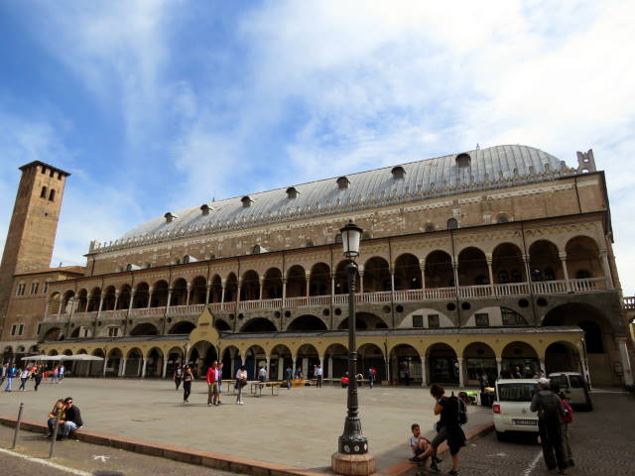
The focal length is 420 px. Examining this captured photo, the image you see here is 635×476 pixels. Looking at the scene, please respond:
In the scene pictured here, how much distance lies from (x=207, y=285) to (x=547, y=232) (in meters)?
28.4

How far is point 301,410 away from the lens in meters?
15.4

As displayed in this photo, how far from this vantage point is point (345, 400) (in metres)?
19.0

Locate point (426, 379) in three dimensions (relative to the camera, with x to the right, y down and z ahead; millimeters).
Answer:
(7106, 9247, 27422)

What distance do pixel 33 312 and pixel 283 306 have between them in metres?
40.1

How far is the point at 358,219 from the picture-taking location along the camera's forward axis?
1535 inches

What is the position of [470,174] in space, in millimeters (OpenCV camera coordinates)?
(13539, -5652, 37031)

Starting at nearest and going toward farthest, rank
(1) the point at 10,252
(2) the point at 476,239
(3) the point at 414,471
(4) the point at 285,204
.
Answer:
1. (3) the point at 414,471
2. (2) the point at 476,239
3. (4) the point at 285,204
4. (1) the point at 10,252

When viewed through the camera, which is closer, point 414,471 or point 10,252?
point 414,471

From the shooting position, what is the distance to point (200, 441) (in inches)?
365

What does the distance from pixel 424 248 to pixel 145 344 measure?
2574 centimetres

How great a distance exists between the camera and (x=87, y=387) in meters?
26.0

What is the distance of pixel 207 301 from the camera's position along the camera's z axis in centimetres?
3856

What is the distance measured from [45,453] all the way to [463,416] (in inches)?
329

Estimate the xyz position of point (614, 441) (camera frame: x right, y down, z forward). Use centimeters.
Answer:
(745, 511, 1051)

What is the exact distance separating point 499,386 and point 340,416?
5.13 meters

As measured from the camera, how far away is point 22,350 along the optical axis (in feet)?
174

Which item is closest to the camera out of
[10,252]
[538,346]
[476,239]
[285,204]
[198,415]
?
[198,415]

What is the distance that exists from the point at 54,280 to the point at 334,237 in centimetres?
4001

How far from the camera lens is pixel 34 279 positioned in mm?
55844

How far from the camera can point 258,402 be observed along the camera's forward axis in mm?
18266

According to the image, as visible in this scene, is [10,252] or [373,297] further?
[10,252]
